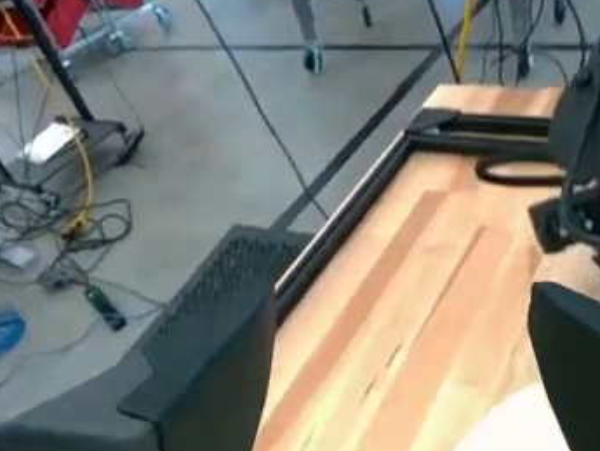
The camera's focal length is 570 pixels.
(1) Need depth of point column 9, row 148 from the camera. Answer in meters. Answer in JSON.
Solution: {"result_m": 3.349}
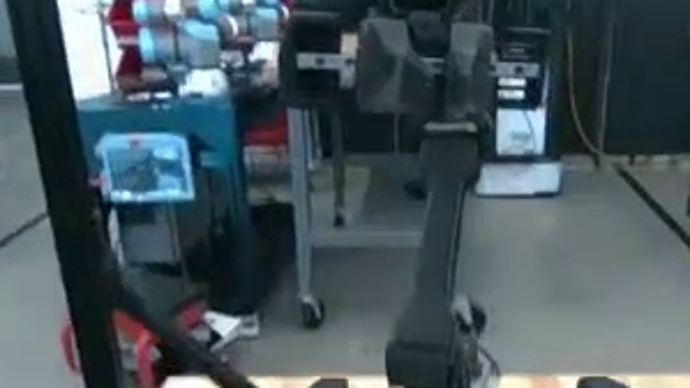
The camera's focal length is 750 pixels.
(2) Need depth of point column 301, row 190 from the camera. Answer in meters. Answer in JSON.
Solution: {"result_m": 2.677}
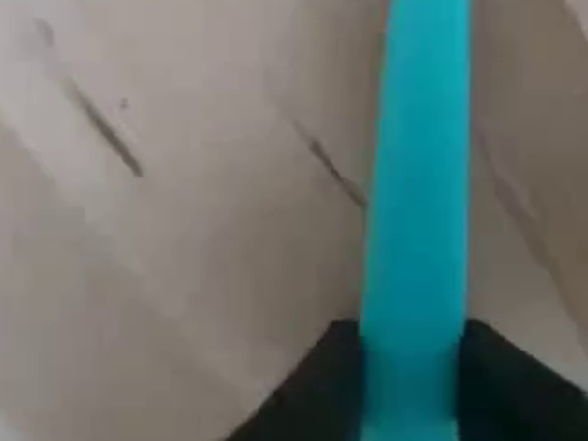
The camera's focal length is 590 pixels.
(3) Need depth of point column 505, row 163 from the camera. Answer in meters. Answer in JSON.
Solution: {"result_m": 0.094}
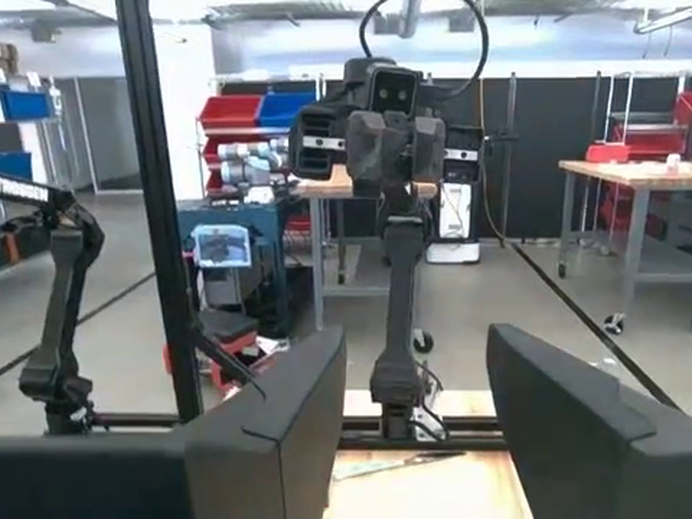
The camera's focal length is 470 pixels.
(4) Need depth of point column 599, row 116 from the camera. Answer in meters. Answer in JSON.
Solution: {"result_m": 4.294}
